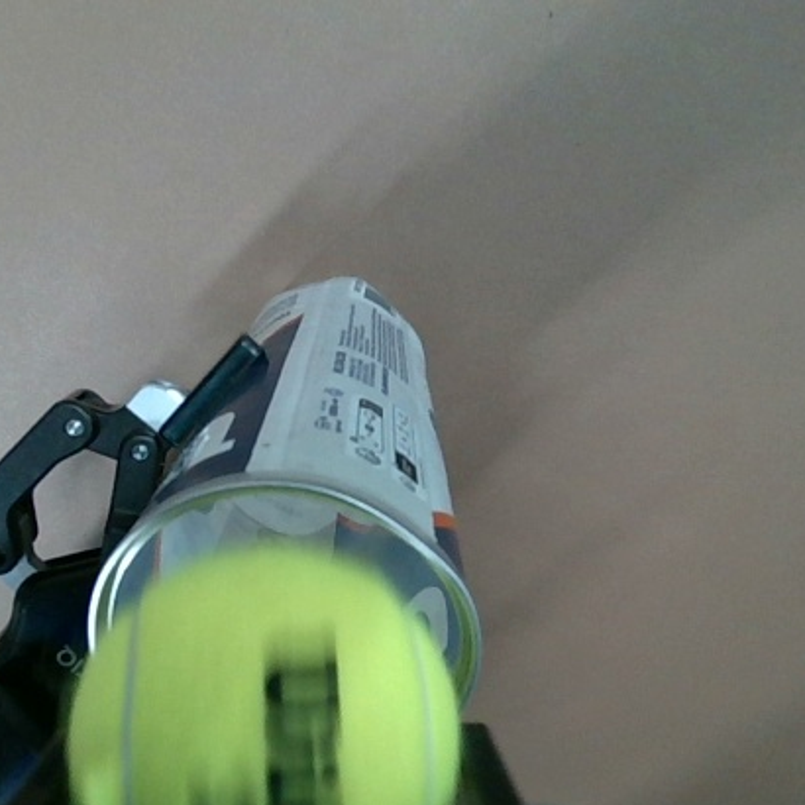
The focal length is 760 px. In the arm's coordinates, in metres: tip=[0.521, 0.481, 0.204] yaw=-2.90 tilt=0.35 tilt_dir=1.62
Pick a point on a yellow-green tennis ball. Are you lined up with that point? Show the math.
Yellow-green tennis ball: at (268, 758)
Where the gripper would land: (326, 411)
Gap right in the picture ~ 0.005 m (measured parallel to the ground, though from here the point appears left of the landing spot)
Gap up in the picture ~ 0.042 m (measured parallel to the ground, though from here the point appears below the landing spot)
Picture right, in the arm's axes = (cos(yaw), sin(yaw)) = (cos(-2.90), sin(-2.90)) = (-0.971, -0.239)
Picture up, in the arm's axes = (-sin(yaw), cos(yaw)) = (0.239, -0.971)
Move = gap right * picture right + gap up * picture up = 0.005 * (-0.971, -0.239) + 0.042 * (0.239, -0.971) = (0.005, -0.042) m
Target = tip + move = (0.521, 0.481) + (0.005, -0.042) = (0.526, 0.439) m
Distance to move = sqrt(0.005**2 + (-0.042)**2) = 0.042 m
Lined up (within 0.02 m)? 0.042 >= 0.02, so no
